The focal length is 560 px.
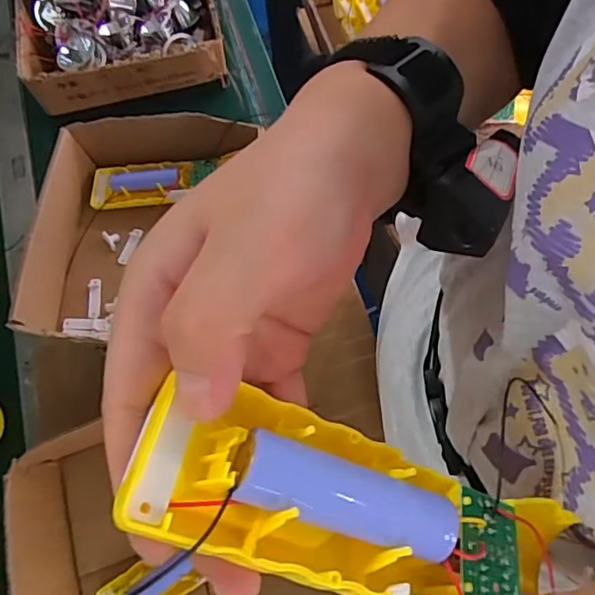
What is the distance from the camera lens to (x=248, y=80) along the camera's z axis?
668 millimetres

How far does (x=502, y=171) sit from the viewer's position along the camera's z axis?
22.4cm

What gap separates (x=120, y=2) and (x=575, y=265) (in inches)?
24.35

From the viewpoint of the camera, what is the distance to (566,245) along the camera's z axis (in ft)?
0.59

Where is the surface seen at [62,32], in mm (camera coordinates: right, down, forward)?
(-262, -302, 623)

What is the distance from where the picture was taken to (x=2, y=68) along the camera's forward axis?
70.8 centimetres

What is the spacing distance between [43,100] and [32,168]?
85 millimetres

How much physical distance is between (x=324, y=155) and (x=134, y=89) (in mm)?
535

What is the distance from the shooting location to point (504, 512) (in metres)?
0.19

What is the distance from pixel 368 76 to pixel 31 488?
1.448ft

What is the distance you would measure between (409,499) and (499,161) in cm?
14.3

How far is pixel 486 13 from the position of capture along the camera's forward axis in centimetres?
24.9

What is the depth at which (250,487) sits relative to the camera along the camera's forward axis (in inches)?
5.73

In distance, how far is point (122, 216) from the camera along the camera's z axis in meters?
0.56

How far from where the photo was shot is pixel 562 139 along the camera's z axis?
18.2 centimetres

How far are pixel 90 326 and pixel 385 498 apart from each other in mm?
417

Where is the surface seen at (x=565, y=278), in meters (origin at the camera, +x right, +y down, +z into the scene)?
(0.093, -0.007, 0.184)

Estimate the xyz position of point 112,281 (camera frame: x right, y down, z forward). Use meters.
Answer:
(-0.169, -0.020, 0.535)
